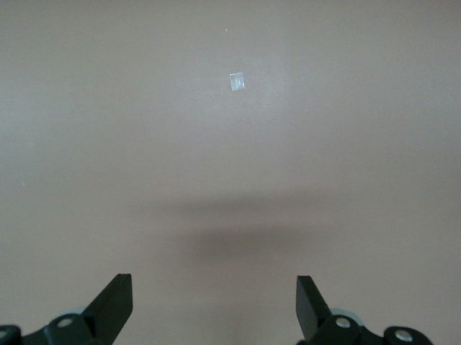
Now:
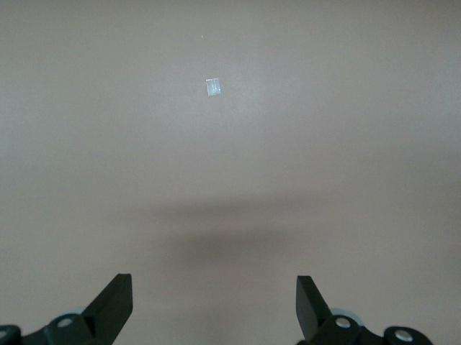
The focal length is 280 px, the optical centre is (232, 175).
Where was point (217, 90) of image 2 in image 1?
[241, 85]
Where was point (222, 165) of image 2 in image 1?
[246, 161]
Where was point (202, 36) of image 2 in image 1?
[226, 29]
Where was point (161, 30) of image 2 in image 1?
[185, 24]
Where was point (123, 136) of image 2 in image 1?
[146, 132]
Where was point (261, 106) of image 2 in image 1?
[287, 100]
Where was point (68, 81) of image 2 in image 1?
[93, 77]
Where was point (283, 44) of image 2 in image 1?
[310, 37]
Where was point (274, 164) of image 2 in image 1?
[298, 161]
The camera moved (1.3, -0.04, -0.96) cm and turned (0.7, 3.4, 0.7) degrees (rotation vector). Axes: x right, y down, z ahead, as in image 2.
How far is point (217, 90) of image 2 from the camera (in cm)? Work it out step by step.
Match in image 1: (241, 85)
Lens distortion: small
Without the rotation = (241, 85) rotated by (-0.7, -3.4, -0.7) degrees = (223, 89)
Disparity in x = 223 - 217 = 6 px, too small to triangulate
Depth by eye: about 51.9 cm
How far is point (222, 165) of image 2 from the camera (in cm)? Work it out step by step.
Match in image 1: (246, 161)
Lens distortion: small
Without the rotation = (246, 161) rotated by (-0.7, -3.4, -0.7) degrees = (229, 164)
Disparity in x = 229 - 222 = 7 px, too small to triangulate
Depth by eye: about 54.1 cm
